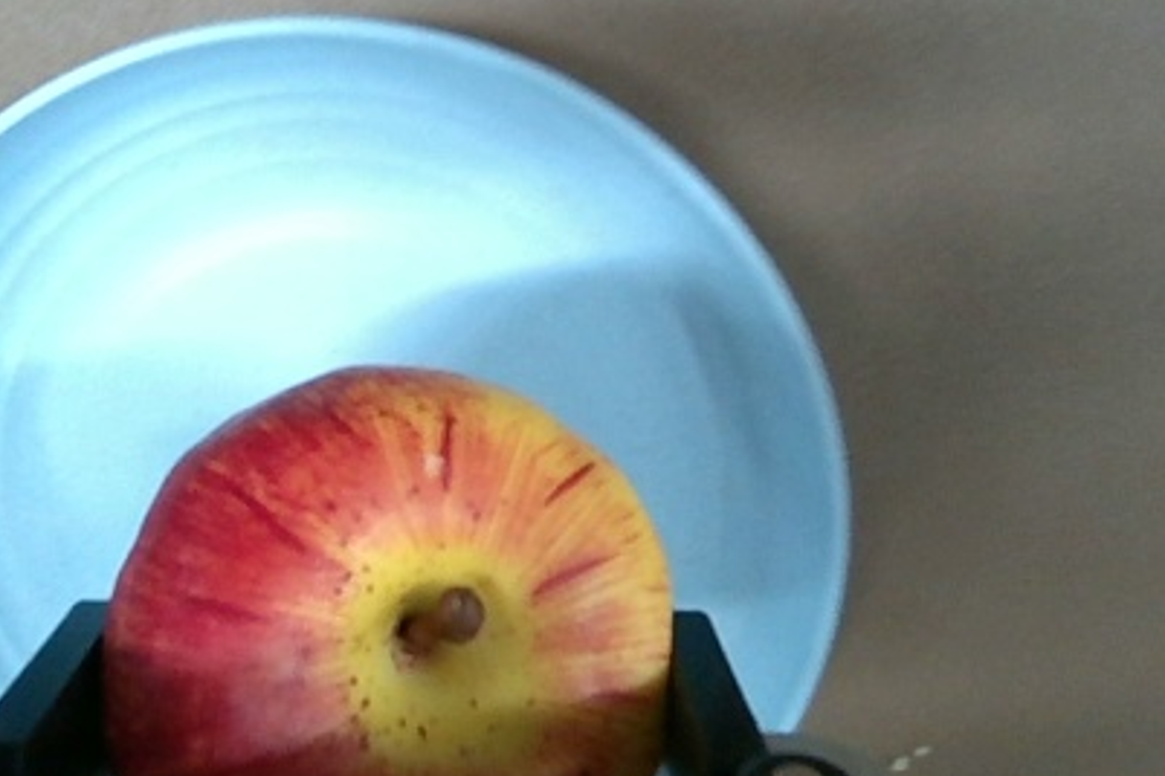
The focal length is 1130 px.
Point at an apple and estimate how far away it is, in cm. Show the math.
Pixel: (389, 626)
Edge pixels: (105, 660), (667, 660)
Apparent size = 667 - 105 = 562 px
Real size ~ 6.7 cm
Depth = focal length * real size / apparent size = 1130 * 6.7 / 562 = 13.5 cm
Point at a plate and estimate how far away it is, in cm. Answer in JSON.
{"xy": [230, 212], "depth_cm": 22.2}
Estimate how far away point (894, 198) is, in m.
0.224
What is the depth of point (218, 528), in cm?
12.7
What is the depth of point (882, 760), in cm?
25.0
